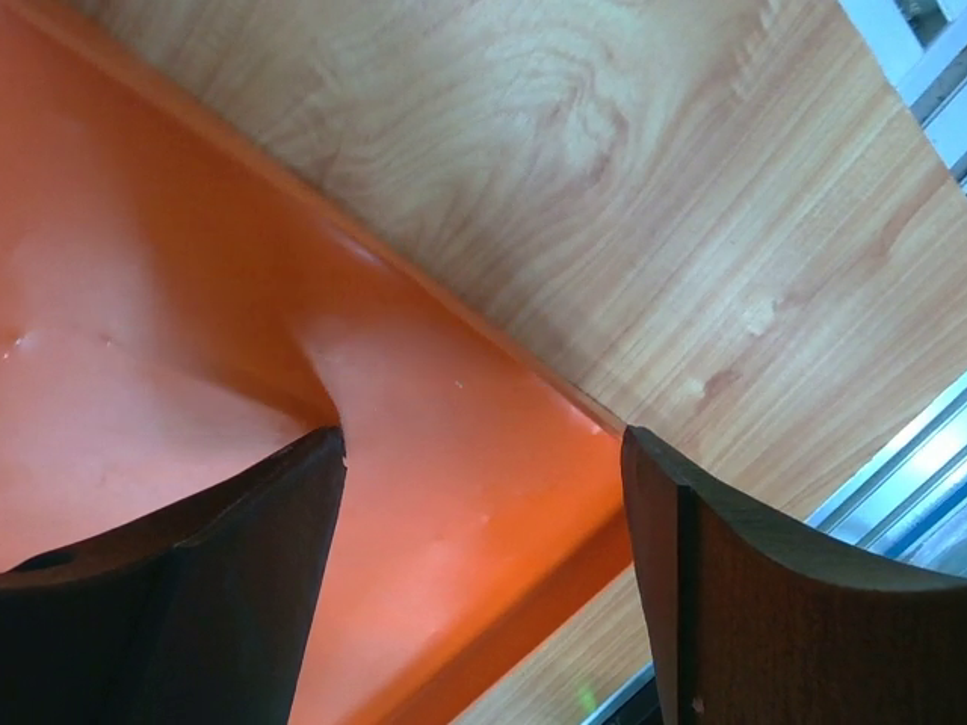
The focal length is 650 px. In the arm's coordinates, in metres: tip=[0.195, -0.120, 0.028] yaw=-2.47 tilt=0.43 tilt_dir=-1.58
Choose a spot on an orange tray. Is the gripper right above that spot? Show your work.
Orange tray: pixel (145, 313)
Spot straight below the gripper: (466, 407)
Error right in the image ≈ -0.063 m
Error up in the image ≈ 0.036 m
Image right, in the arm's axes = (cos(yaw), sin(yaw)) = (cos(-2.47), sin(-2.47)) = (-0.783, -0.622)
Image up, in the arm's axes = (-sin(yaw), cos(yaw)) = (0.622, -0.783)
Move = error right × image right + error up × image up = -0.063 × (-0.783, -0.622) + 0.036 × (0.622, -0.783) = (0.072, 0.011) m
Target = tip + move = (0.195, -0.120) + (0.072, 0.011) = (0.267, -0.109) m
Distance to move = √(0.072² + 0.011²) = 0.073 m
Lined up (within 0.02 m)? 0.073 ≥ 0.02, so no
